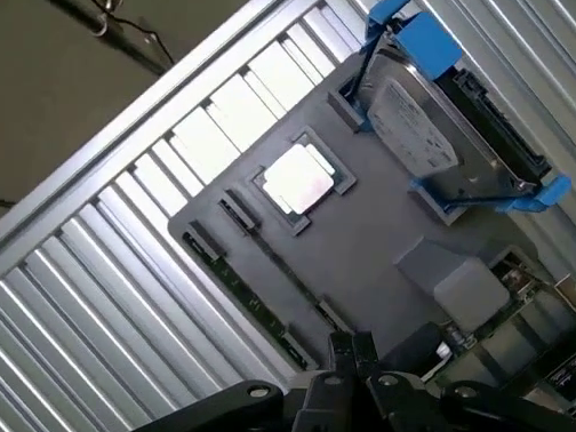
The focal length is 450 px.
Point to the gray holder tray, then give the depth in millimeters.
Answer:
(384,265), 348 millimeters

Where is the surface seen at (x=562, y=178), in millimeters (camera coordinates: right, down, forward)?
(117, -16, 183)

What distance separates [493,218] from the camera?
13.47 inches

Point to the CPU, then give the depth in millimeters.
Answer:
[298,178], 337 millimeters

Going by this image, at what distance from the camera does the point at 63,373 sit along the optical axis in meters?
0.376

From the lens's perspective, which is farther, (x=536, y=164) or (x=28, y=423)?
(x=28, y=423)

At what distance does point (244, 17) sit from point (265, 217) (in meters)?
0.157

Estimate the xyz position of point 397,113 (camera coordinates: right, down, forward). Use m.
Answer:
(0.064, -0.060, 0.259)

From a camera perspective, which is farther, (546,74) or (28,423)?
(28,423)

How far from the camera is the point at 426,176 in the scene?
0.305 meters

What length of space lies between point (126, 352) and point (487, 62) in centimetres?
37.1

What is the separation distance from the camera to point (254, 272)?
0.356 meters

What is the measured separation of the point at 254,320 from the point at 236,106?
169 millimetres

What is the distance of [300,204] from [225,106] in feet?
0.325

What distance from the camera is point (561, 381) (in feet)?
1.046

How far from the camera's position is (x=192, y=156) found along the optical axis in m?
0.364

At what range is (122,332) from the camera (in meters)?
0.371

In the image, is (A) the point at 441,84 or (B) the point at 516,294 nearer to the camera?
(A) the point at 441,84

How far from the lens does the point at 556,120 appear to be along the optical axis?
1.124 ft
